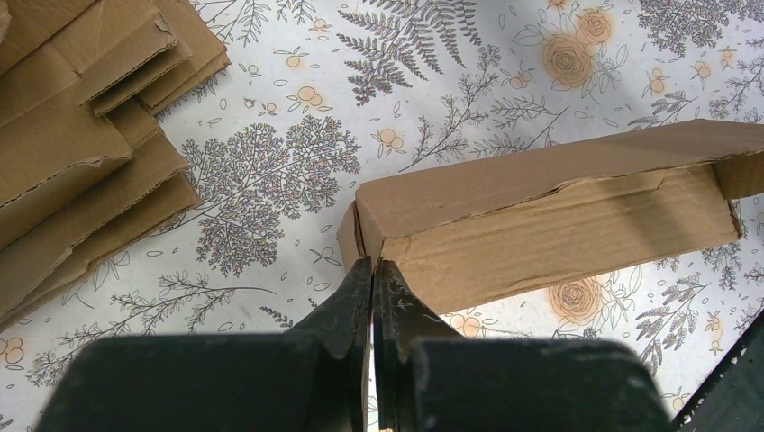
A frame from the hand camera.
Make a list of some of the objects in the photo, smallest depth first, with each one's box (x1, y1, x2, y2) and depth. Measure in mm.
- flattened cardboard box: [0, 133, 187, 316], 173 mm
- flattened cardboard box: [0, 44, 132, 248], 198 mm
- flattened cardboard box: [0, 172, 200, 332], 200 mm
- flattened cardboard box: [138, 0, 226, 112], 221 mm

